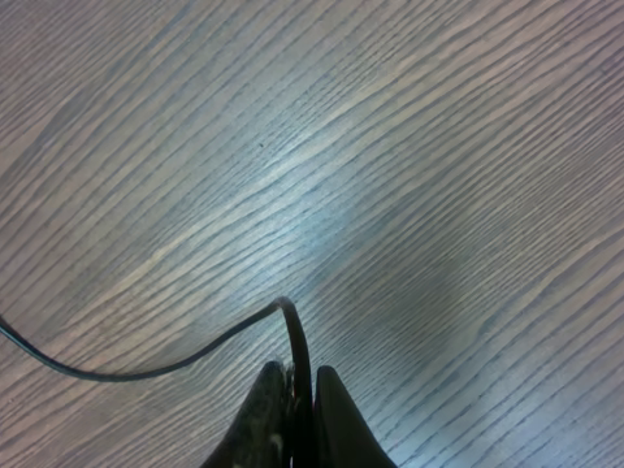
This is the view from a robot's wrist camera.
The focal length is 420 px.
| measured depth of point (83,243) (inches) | 11.2 |
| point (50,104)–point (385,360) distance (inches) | 11.2 |
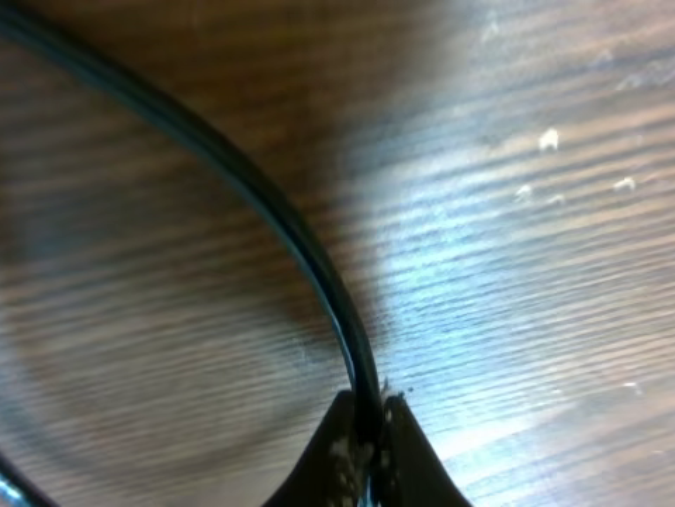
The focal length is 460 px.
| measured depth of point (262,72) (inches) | 2.7 |
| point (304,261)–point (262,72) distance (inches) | 1.3 |
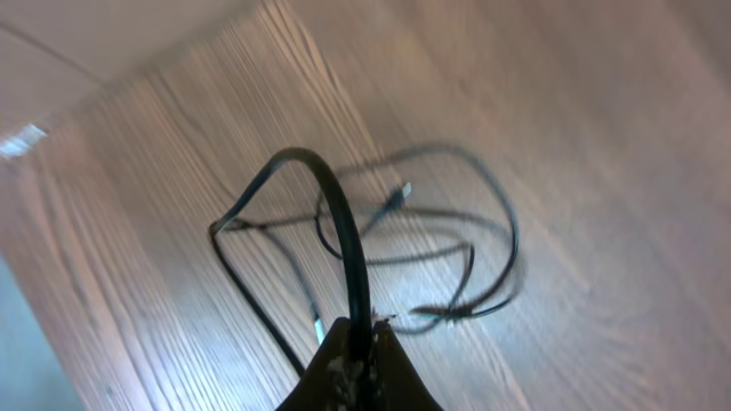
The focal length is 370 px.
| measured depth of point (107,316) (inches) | 16.1 |
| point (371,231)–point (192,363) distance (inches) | 9.7 |
